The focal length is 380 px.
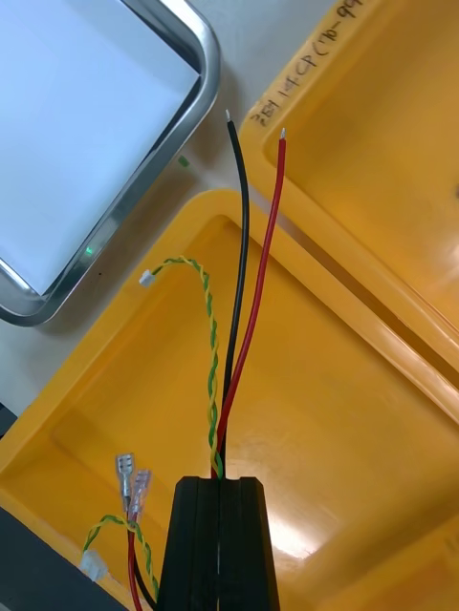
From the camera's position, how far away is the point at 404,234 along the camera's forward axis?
0.26m

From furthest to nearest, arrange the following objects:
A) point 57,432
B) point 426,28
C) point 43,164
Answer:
point 57,432
point 43,164
point 426,28

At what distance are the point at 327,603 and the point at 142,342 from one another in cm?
30.5

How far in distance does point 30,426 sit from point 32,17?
29.0 cm

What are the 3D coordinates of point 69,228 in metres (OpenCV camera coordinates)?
(-0.120, -0.061, 0.298)

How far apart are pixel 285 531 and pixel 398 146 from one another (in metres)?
0.33

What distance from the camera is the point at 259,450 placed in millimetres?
325

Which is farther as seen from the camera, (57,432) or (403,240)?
(57,432)

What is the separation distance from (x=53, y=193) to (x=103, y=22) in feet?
0.40

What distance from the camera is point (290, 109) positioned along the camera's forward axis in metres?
0.19

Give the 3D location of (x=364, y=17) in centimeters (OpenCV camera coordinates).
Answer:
(6.9, -13.8, 17.8)

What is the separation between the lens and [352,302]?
0.713ft

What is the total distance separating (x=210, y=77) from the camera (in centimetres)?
22.9

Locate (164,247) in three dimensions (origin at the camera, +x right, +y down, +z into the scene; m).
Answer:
(-0.033, -0.034, 0.223)

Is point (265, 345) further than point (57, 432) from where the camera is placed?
No

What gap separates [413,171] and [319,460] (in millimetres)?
236

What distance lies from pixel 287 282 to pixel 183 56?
16.9 cm

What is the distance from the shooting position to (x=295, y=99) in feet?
0.63

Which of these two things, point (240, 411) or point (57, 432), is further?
point (57, 432)

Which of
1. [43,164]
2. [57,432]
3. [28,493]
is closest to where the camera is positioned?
[43,164]

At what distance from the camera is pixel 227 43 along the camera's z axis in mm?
249

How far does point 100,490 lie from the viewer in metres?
0.36

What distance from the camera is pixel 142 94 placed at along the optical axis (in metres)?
0.26
